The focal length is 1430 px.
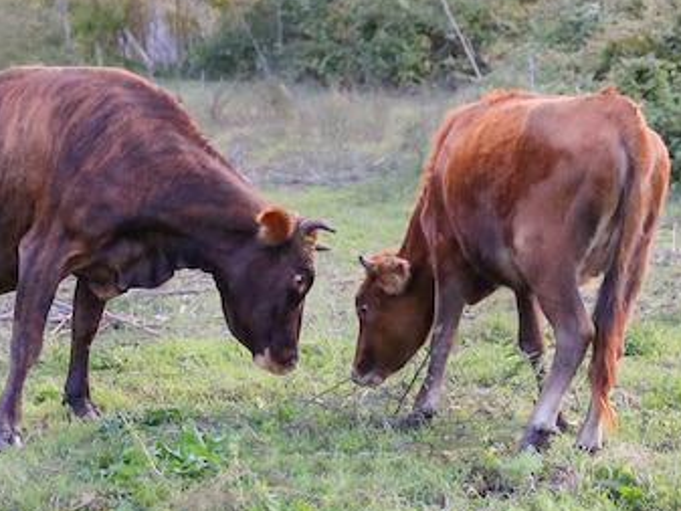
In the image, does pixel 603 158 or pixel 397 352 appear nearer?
pixel 603 158

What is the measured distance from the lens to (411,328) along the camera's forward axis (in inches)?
281

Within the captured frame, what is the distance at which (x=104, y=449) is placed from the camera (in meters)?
5.92

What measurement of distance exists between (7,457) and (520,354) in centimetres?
308

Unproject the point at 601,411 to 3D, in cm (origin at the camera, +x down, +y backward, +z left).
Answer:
(63, -599, -106)

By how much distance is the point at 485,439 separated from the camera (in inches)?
250

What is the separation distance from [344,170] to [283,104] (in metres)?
4.21

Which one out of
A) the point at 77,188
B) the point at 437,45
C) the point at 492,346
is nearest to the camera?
the point at 77,188

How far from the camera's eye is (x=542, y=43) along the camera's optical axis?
16.5 m

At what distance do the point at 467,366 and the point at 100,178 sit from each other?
98.4 inches

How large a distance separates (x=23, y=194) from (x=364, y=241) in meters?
5.06

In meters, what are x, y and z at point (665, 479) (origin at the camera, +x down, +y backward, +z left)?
(0.85, -5.58, -1.23)

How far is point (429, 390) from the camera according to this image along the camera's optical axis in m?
6.73

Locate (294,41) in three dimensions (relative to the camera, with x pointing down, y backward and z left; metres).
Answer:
(-3.63, -24.09, 0.78)

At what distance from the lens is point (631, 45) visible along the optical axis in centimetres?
1501

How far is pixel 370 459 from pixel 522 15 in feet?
53.3

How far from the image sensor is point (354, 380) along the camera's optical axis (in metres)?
7.10

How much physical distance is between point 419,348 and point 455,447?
109 cm

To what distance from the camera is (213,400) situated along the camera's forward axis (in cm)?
690

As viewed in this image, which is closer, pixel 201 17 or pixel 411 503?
pixel 411 503

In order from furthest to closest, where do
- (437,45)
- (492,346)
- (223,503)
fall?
(437,45) → (492,346) → (223,503)

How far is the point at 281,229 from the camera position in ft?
20.4

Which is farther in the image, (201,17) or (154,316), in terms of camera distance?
(201,17)
